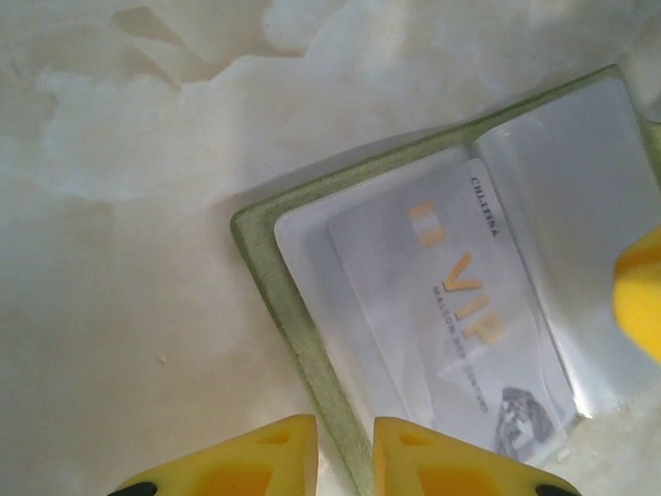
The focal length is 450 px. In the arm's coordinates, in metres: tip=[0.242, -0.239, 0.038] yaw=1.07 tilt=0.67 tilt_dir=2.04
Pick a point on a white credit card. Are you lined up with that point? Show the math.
White credit card: pixel (432, 264)
Going straight down, the gripper lands at: (305, 413)
Error right in the picture ≈ 0.032 m
Error up in the picture ≈ 0.040 m
Picture right, in the arm's axes = (cos(yaw), sin(yaw)) = (cos(1.07), sin(1.07)) = (0.480, 0.877)
Picture up, in the arm's axes = (-sin(yaw), cos(yaw)) = (-0.877, 0.480)
Move = error right × picture right + error up × picture up = 0.032 × (0.480, 0.877) + 0.040 × (-0.877, 0.480) = (-0.020, 0.047) m
New position = tip + move = (0.242, -0.239) + (-0.020, 0.047) = (0.222, -0.192) m
Distance to move = √((-0.020)² + 0.047²) = 0.051 m
Lined up (within 0.02 m)? 0.051 ≥ 0.02, so no
